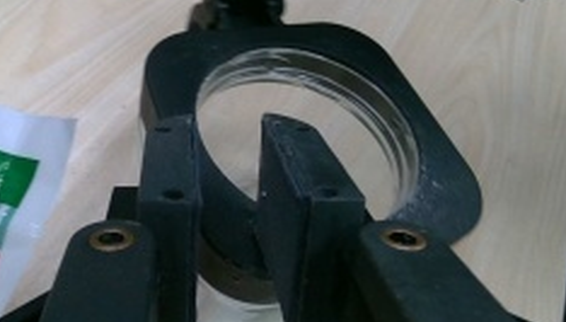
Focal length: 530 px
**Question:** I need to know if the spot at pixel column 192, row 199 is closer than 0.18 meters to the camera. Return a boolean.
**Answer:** true

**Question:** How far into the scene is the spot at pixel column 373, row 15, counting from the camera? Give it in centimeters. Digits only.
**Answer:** 32.6

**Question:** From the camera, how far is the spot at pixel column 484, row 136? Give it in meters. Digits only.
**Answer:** 0.289

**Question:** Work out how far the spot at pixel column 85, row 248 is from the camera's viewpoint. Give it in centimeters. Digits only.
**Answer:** 6.6

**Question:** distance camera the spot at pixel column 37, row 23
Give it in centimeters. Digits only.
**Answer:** 24.0

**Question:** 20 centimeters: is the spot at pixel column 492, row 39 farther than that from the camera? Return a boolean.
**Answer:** true

